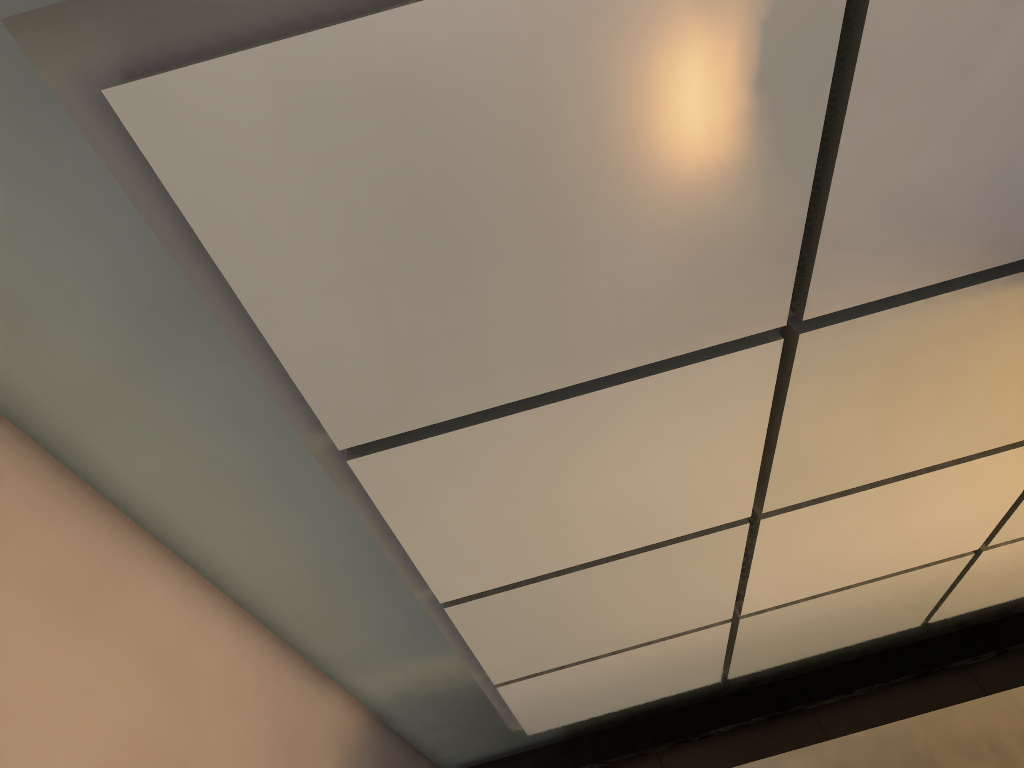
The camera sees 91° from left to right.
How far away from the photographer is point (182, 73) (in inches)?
6.89

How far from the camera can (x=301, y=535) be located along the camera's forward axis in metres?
0.680

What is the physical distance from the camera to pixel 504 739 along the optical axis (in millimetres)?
1366

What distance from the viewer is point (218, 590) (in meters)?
0.721

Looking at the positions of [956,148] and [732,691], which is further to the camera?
[732,691]

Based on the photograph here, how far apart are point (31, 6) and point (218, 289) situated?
25.7 centimetres

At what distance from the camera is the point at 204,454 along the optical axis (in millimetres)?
562

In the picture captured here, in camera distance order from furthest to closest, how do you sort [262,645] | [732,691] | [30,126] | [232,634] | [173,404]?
1. [732,691]
2. [262,645]
3. [232,634]
4. [173,404]
5. [30,126]

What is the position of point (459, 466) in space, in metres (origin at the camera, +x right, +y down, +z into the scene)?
(-0.034, 0.054, 0.326)

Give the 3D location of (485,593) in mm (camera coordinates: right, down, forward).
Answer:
(-23, 183, 439)

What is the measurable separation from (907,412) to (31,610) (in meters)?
0.769

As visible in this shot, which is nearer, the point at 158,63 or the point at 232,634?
the point at 158,63

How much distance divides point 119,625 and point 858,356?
0.747 metres

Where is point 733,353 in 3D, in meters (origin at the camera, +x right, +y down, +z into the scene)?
(0.135, -0.019, 0.306)

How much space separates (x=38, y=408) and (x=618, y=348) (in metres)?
0.562

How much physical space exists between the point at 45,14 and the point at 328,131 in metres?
0.096

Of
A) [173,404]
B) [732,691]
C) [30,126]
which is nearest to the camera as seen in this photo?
[30,126]

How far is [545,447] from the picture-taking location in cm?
32.9

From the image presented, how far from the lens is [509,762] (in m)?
1.421

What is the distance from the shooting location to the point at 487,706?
1.191m

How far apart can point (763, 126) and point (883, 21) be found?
55 mm

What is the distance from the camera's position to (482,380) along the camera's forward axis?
11.21 inches

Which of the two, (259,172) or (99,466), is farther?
(99,466)
